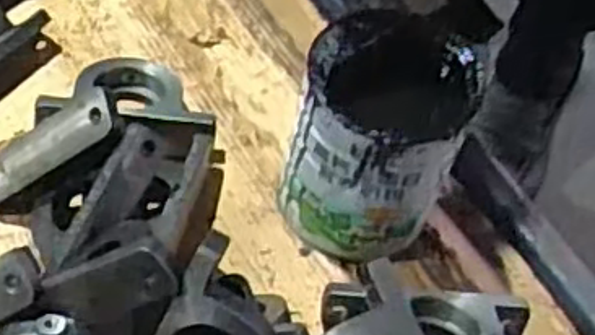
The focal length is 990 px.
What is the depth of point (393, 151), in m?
0.712
